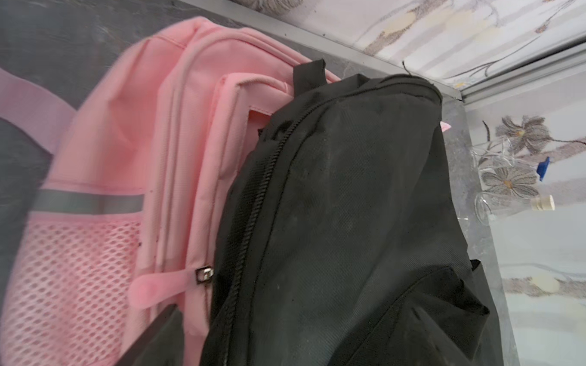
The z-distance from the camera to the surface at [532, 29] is 45.7 centimeters.
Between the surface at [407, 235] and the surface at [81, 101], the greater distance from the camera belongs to the surface at [407, 235].
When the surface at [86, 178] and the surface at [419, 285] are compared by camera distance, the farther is the surface at [419, 285].
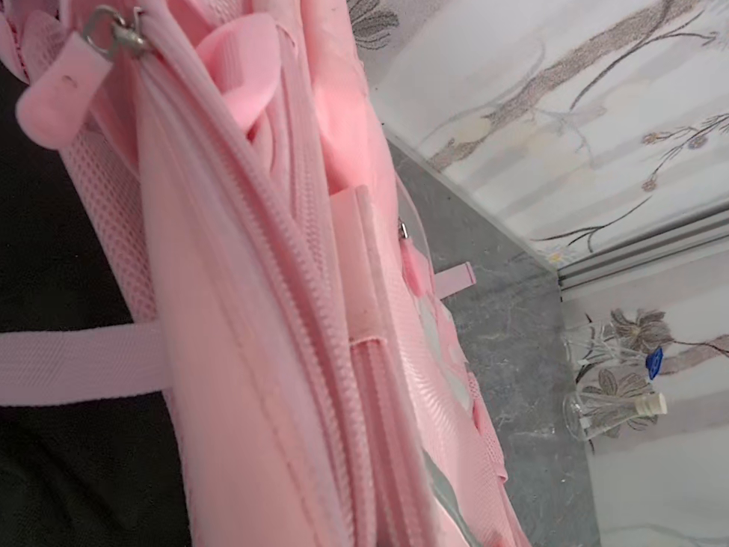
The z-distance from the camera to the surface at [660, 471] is 72.9 centimeters.
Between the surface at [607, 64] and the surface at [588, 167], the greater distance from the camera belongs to the surface at [588, 167].
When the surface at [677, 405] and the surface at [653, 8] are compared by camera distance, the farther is the surface at [677, 405].
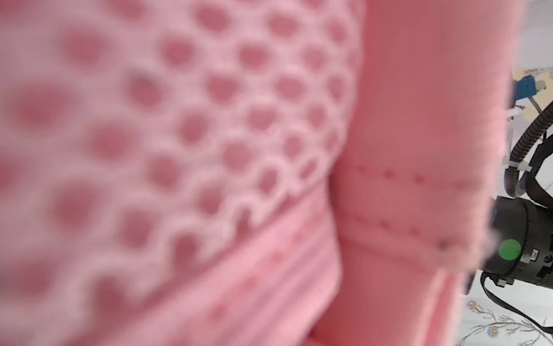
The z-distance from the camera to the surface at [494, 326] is 59.9 centimeters.
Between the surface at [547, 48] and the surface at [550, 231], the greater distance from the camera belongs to the surface at [547, 48].
